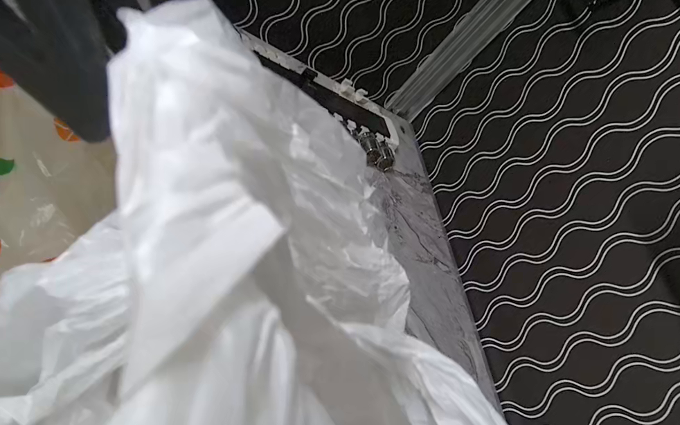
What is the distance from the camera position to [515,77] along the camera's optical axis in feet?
2.265

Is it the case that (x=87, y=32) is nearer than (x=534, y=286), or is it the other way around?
(x=87, y=32)

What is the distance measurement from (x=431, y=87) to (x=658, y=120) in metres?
0.358

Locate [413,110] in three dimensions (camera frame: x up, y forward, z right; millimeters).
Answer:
(159, 822, 128)

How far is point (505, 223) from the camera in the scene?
642 mm

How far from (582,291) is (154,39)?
0.567 metres

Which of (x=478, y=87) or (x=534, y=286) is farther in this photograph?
(x=478, y=87)

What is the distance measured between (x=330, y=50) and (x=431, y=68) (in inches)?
6.56

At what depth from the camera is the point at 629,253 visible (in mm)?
508

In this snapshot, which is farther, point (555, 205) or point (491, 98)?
point (491, 98)

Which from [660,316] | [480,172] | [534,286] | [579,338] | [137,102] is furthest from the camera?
[480,172]

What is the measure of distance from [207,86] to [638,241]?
0.557 metres

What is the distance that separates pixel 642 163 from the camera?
0.522 metres

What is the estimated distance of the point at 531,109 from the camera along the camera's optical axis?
657mm

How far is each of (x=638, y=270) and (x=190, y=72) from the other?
0.554m

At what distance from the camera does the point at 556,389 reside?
52.7 cm

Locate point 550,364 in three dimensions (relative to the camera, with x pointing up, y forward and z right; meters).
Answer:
(-0.176, 0.541, 0.261)

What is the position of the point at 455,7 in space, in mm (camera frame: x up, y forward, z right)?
(280, 729, 176)

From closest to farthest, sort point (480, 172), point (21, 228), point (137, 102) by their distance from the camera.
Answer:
point (137, 102) < point (21, 228) < point (480, 172)

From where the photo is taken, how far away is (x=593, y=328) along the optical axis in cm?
51.5

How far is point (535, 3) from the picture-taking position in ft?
2.269

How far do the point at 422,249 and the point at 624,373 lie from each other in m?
0.271

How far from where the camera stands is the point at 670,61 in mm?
528
